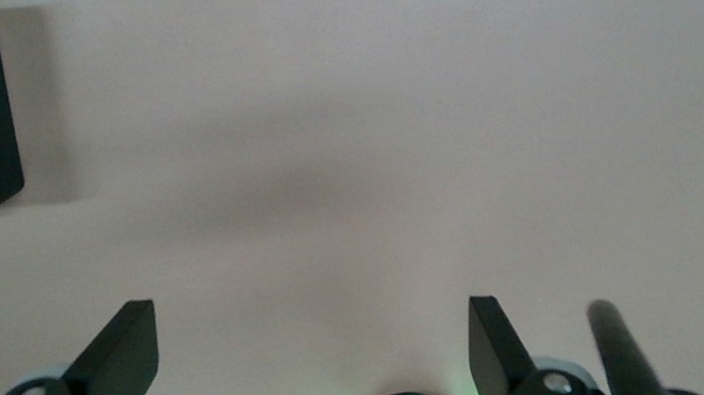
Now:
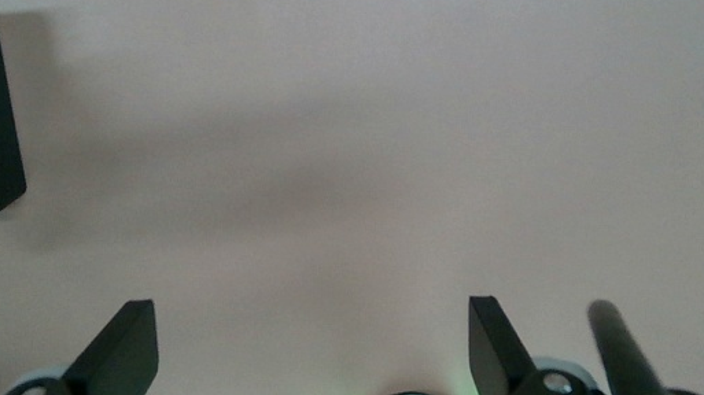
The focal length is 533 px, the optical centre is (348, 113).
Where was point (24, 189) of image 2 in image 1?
[21, 186]
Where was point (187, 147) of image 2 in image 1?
[186, 145]
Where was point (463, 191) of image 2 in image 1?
[462, 191]
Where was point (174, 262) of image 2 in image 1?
[172, 261]
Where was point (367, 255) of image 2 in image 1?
[365, 255]
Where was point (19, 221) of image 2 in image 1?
[16, 219]
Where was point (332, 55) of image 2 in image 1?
[333, 54]
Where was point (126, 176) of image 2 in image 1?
[125, 174]
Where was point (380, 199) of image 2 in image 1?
[379, 199]
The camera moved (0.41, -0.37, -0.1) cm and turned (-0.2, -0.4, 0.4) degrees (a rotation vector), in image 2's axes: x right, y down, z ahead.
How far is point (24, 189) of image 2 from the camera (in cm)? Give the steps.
Match in image 1: (21, 186)
Lens distortion: small
With the camera's turn undone = (21, 186) rotated by (0.2, 0.4, -0.4) degrees = (27, 186)
Parallax in x = 27 - 24 = 3 px, too small to triangulate
Estimated depth ≈ 68.0 cm
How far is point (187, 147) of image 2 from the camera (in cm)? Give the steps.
Match in image 1: (186, 145)
Lens distortion: small
With the camera's turn undone = (186, 145) rotated by (0.2, 0.4, -0.4) degrees = (190, 144)
Parallax in x = 190 - 187 = 3 px, too small to triangulate
Estimated depth ≈ 67.2 cm
